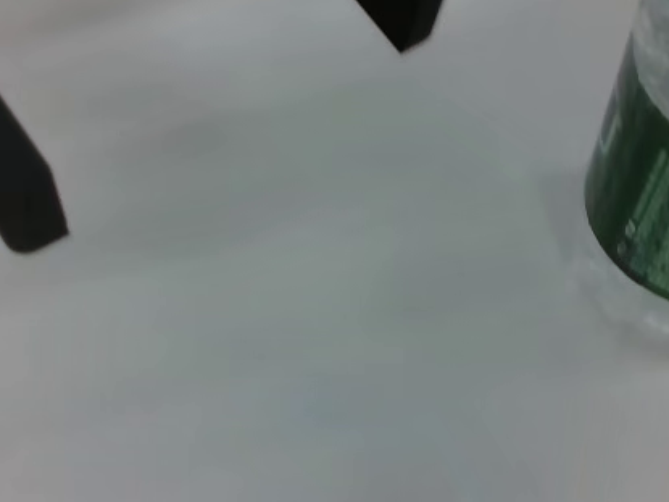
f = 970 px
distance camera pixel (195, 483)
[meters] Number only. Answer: 0.231
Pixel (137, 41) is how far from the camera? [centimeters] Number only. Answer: 30.1
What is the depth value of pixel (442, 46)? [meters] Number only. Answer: 0.293
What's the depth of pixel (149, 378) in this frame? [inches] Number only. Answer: 9.6
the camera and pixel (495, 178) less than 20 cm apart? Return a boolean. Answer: false
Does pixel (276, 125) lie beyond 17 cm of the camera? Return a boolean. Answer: true
